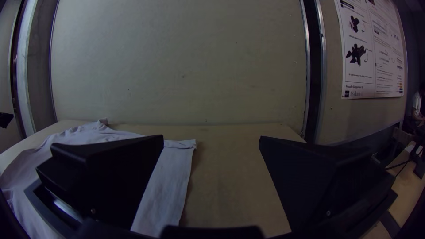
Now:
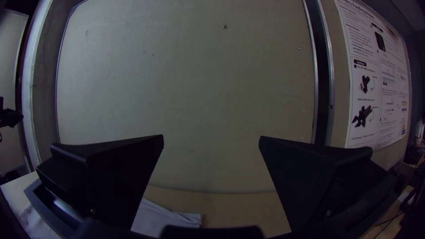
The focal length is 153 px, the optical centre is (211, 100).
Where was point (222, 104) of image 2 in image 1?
[212, 27]
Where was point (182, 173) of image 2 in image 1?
[175, 105]
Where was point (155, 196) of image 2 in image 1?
[147, 131]
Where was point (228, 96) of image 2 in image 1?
[218, 20]
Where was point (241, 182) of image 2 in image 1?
[239, 110]
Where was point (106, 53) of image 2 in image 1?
[101, 5]
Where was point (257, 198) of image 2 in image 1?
[258, 127]
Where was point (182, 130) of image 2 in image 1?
[174, 56]
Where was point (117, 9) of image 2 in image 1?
out of view
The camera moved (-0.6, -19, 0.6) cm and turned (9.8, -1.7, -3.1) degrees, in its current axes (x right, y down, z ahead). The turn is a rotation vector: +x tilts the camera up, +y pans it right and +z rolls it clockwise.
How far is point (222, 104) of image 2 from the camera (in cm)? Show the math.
In image 1: (212, 27)
Lens distortion: too large to triangulate
Depth ≈ 54.6 cm
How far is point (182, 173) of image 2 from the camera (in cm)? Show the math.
In image 1: (175, 105)
Lens distortion: too large to triangulate
Depth ≈ 56.1 cm
